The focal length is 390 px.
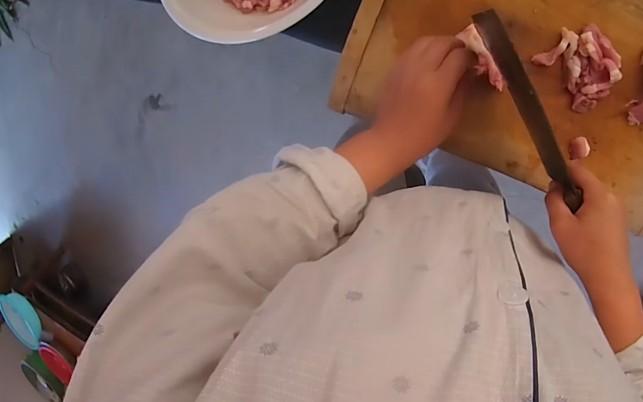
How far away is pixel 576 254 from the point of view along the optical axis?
281 mm

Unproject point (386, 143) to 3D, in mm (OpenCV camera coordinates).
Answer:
(58, -53, 349)

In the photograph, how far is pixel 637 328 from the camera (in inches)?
9.54

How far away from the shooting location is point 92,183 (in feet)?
5.17

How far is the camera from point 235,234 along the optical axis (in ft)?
0.95

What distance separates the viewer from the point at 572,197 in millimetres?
290

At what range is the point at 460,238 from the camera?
0.857 feet

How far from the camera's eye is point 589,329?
0.18m

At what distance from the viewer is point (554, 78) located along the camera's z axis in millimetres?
363

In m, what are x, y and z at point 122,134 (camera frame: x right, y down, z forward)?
(-0.881, -0.297, 1.516)

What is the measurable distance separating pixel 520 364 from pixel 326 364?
0.298ft

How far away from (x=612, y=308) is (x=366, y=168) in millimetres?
259

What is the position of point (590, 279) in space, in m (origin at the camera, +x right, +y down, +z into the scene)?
(0.230, 0.066, 0.270)

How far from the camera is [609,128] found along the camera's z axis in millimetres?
371
